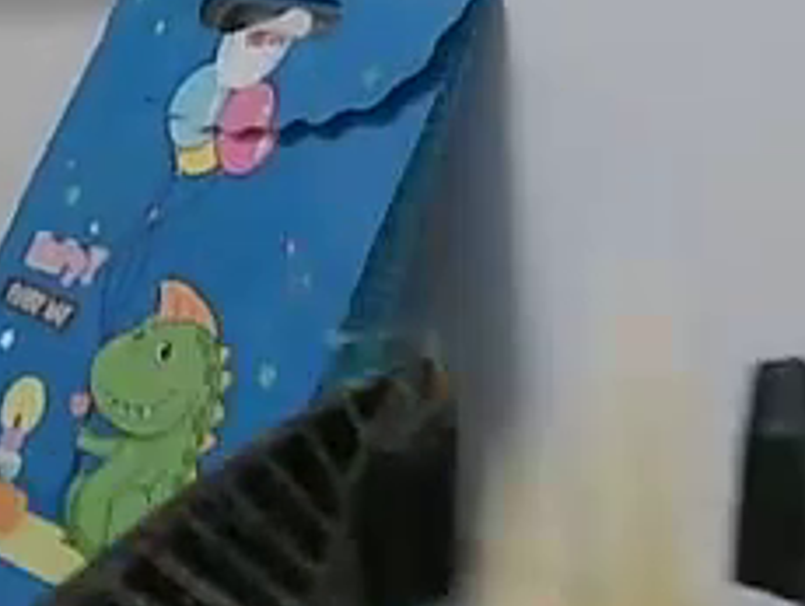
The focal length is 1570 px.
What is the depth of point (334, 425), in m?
0.112
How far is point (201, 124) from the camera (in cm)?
59.5
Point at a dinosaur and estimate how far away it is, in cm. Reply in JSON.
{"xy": [159, 373], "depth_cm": 55.9}
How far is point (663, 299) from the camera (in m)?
0.541
